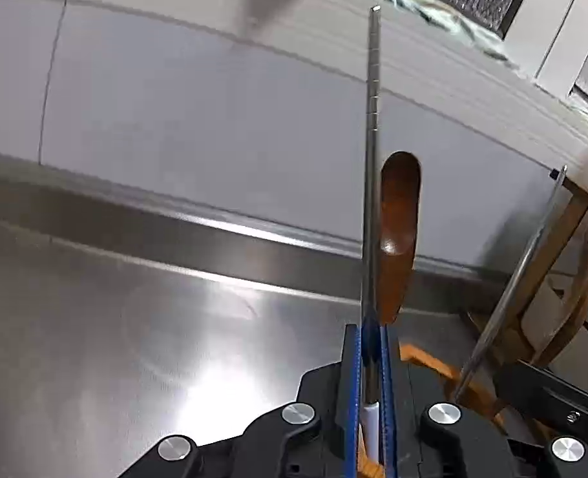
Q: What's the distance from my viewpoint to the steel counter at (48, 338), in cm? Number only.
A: 22.1
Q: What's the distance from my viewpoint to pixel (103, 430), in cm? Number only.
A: 18.7
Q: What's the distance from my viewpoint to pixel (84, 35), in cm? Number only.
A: 23.7
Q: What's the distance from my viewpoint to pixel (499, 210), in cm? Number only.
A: 36.7
